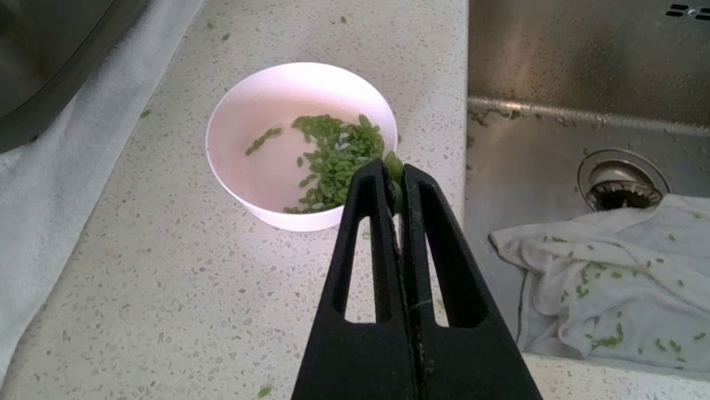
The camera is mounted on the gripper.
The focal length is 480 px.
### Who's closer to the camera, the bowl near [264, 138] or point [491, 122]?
the bowl near [264, 138]

